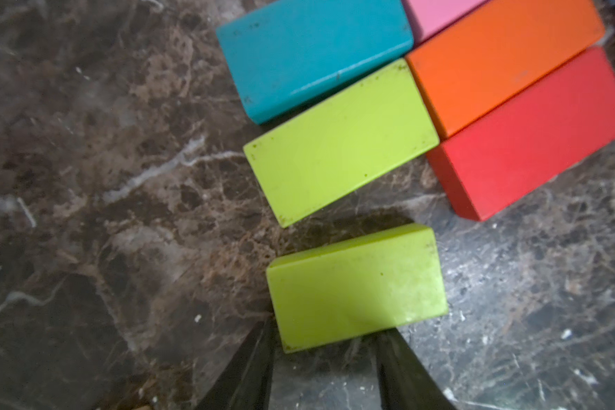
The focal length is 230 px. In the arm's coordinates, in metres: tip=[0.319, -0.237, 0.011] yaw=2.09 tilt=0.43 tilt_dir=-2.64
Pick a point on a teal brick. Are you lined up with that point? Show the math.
Teal brick: at (314, 50)
Spot straight below the gripper: (323, 332)
Offset right in the picture ≈ -0.003 m
Offset up in the picture ≈ 0.097 m
Picture right, in the arm's axes = (cos(yaw), sin(yaw)) = (cos(2.09), sin(2.09)) = (-0.496, 0.868)
Picture up, in the arm's axes = (-sin(yaw), cos(yaw)) = (-0.868, -0.496)
Move = offset right × picture right + offset up × picture up = -0.003 × (-0.496, 0.868) + 0.097 × (-0.868, -0.496) = (-0.083, -0.051) m
New position = tip + move = (0.319, -0.237) + (-0.083, -0.051) = (0.236, -0.288) m
Distance to move = √((-0.083)² + (-0.051)²) = 0.097 m
Lined up (within 0.02 m)? 0.097 ≥ 0.02, so no
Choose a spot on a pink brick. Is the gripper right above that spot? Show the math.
Pink brick: at (440, 7)
Spot straight below the gripper: (323, 332)
Offset right in the picture ≈ 0.038 m
Offset up in the picture ≈ 0.109 m
Picture right, in the arm's axes = (cos(yaw), sin(yaw)) = (cos(2.09), sin(2.09)) = (-0.496, 0.868)
Picture up, in the arm's axes = (-sin(yaw), cos(yaw)) = (-0.868, -0.496)
Move = offset right × picture right + offset up × picture up = 0.038 × (-0.496, 0.868) + 0.109 × (-0.868, -0.496) = (-0.113, -0.021) m
New position = tip + move = (0.319, -0.237) + (-0.113, -0.021) = (0.206, -0.258) m
Distance to move = √((-0.113)² + (-0.021)²) = 0.115 m
Lined up (within 0.02 m)? 0.115 ≥ 0.02, so no
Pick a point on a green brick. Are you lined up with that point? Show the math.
Green brick: at (354, 285)
Spot straight below the gripper: (323, 332)
Offset right in the picture ≈ 0.011 m
Offset up in the picture ≈ 0.023 m
Picture right, in the arm's axes = (cos(yaw), sin(yaw)) = (cos(2.09), sin(2.09)) = (-0.496, 0.868)
Picture up, in the arm's axes = (-sin(yaw), cos(yaw)) = (-0.868, -0.496)
Move = offset right × picture right + offset up × picture up = 0.011 × (-0.496, 0.868) + 0.023 × (-0.868, -0.496) = (-0.025, -0.002) m
New position = tip + move = (0.319, -0.237) + (-0.025, -0.002) = (0.294, -0.239) m
Distance to move = √((-0.025)² + (-0.002)²) = 0.025 m
Lined up (within 0.02 m)? 0.025 ≥ 0.02, so no
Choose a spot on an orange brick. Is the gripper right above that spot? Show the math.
Orange brick: at (502, 57)
Spot straight below the gripper: (323, 332)
Offset right in the picture ≈ 0.059 m
Offset up in the picture ≈ 0.095 m
Picture right, in the arm's axes = (cos(yaw), sin(yaw)) = (cos(2.09), sin(2.09)) = (-0.496, 0.868)
Picture up, in the arm's axes = (-sin(yaw), cos(yaw)) = (-0.868, -0.496)
Move = offset right × picture right + offset up × picture up = 0.059 × (-0.496, 0.868) + 0.095 × (-0.868, -0.496) = (-0.112, 0.004) m
New position = tip + move = (0.319, -0.237) + (-0.112, 0.004) = (0.207, -0.233) m
Distance to move = √((-0.112)² + 0.004²) = 0.112 m
Lined up (within 0.02 m)? 0.112 ≥ 0.02, so no
